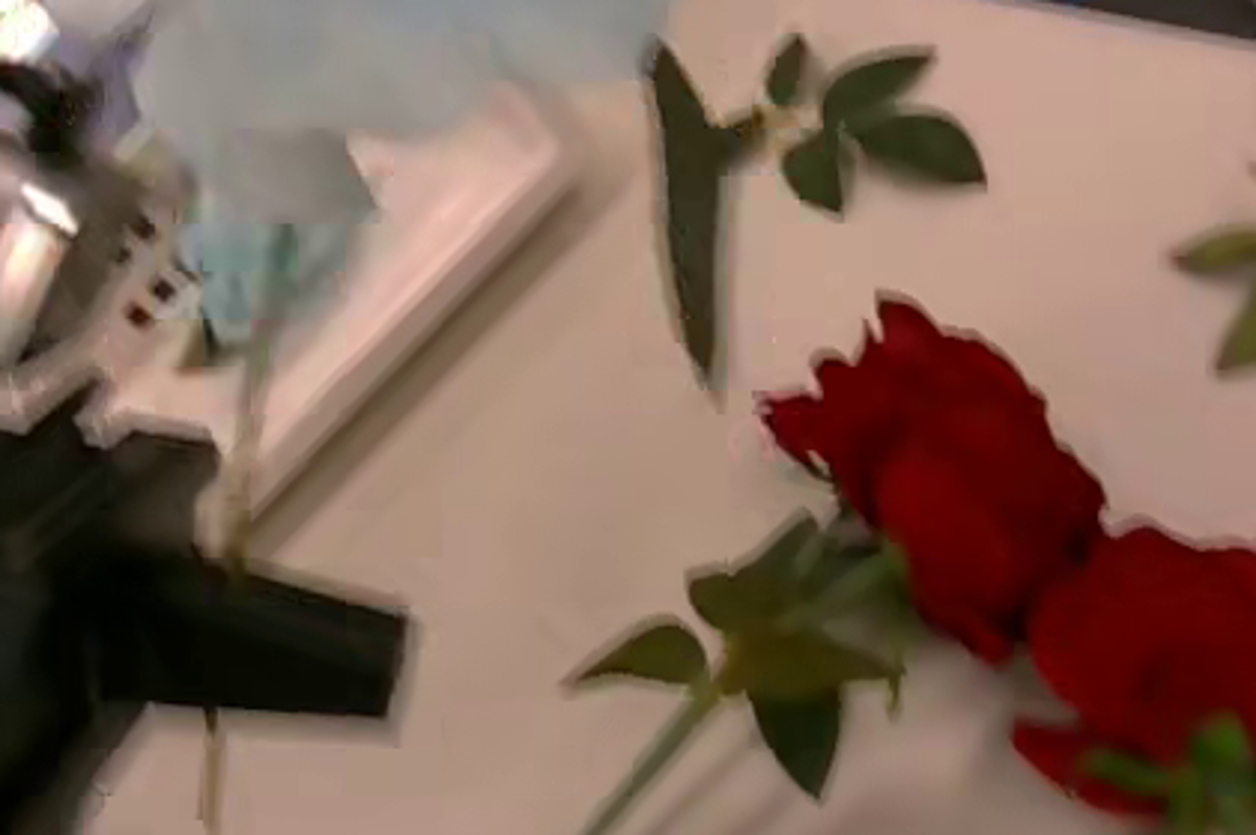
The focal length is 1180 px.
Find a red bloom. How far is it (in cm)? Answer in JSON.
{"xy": [1144, 642], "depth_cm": 29.8}
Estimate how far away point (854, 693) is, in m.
0.412
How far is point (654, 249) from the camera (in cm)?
60.0
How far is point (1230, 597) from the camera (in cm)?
29.1
